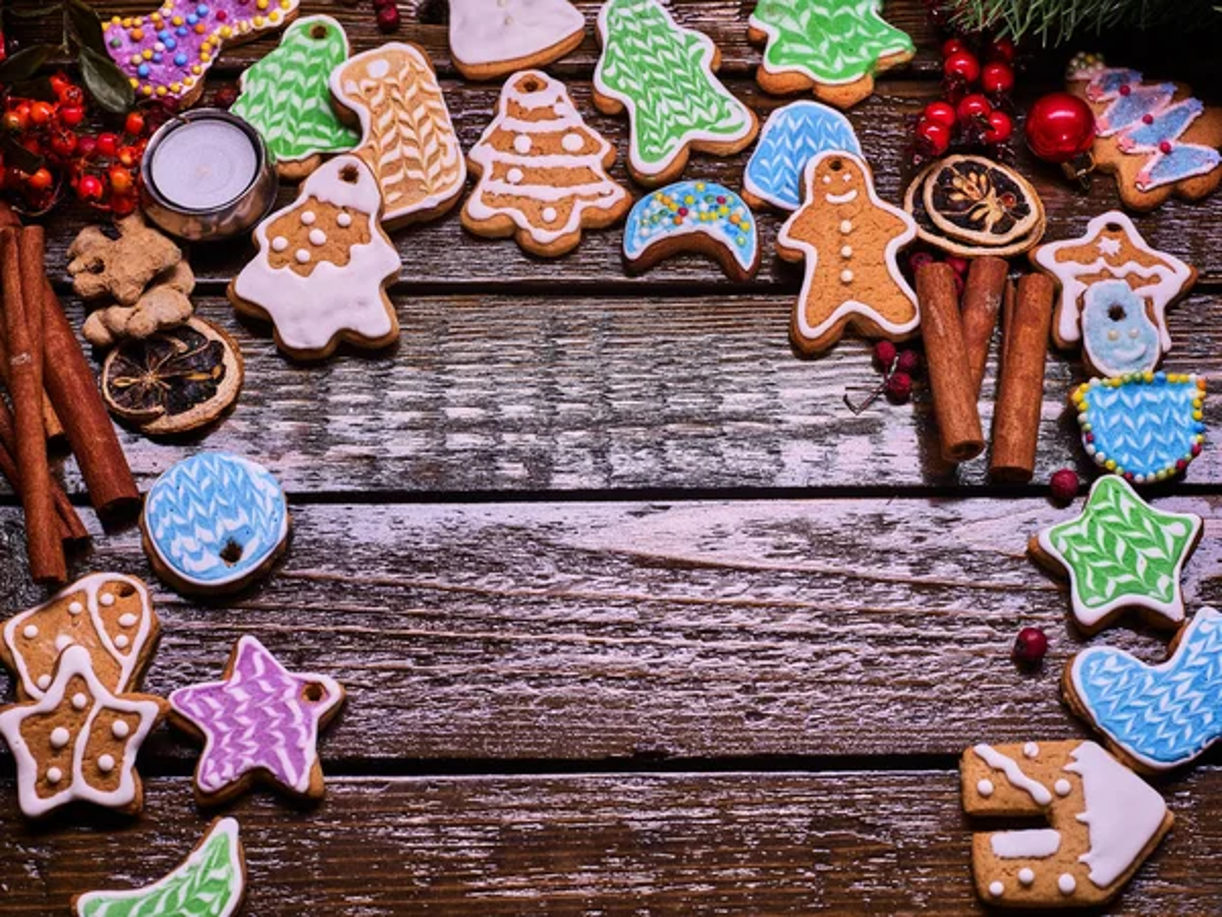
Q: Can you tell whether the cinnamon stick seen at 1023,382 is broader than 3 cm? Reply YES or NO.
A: NO
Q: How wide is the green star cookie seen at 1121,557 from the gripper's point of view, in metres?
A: 0.051
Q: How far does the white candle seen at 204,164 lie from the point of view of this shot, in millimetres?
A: 798
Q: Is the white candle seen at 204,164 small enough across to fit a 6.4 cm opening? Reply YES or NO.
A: YES
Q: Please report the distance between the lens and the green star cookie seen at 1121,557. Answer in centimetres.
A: 75.1
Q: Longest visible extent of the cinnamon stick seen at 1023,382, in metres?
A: 0.073
